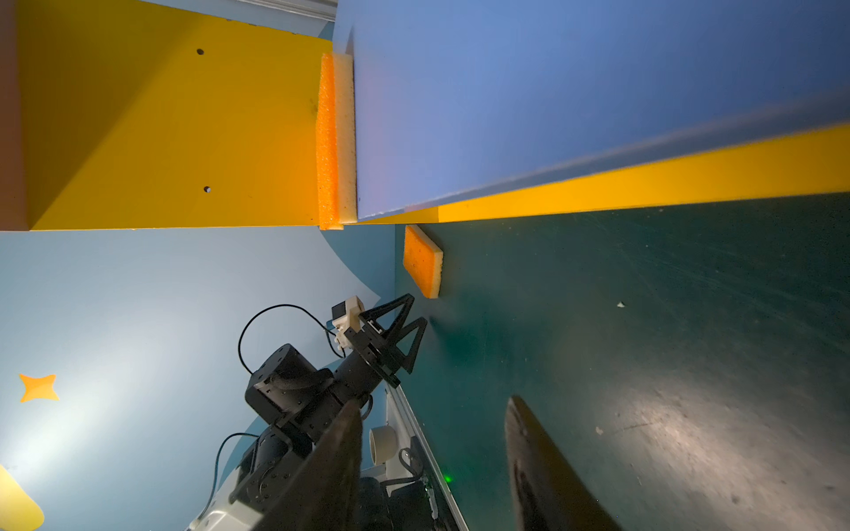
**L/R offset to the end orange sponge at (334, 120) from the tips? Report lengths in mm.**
Probably 65 mm to the left.

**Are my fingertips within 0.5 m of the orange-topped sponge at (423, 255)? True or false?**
True

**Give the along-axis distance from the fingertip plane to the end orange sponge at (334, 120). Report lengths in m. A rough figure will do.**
Close to 0.17 m.

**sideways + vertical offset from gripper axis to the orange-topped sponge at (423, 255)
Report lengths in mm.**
It's 1 mm to the left and 128 mm down.

